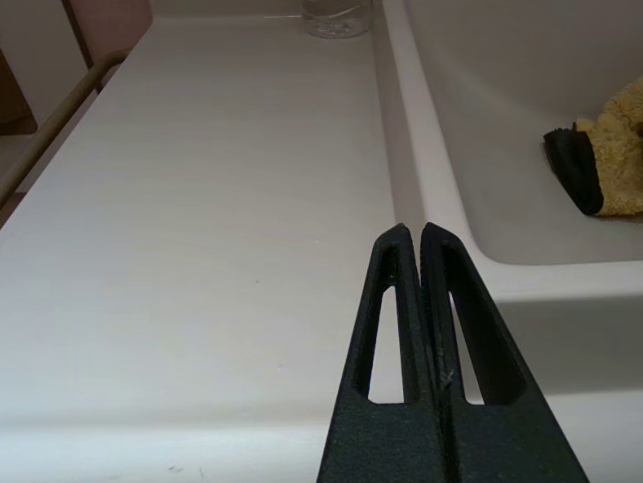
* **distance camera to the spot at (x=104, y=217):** 30.8 centimetres
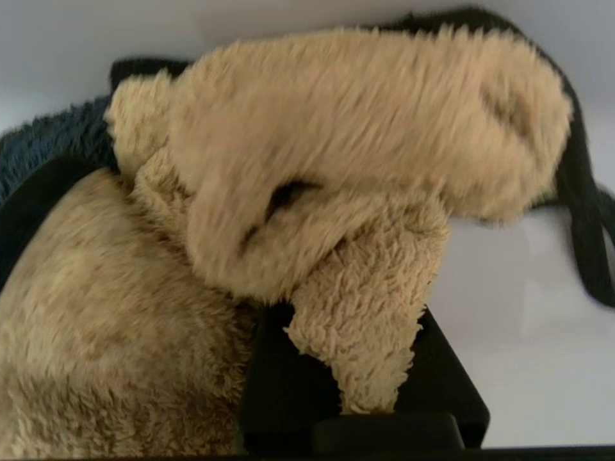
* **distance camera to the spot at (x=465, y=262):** 13.2 centimetres
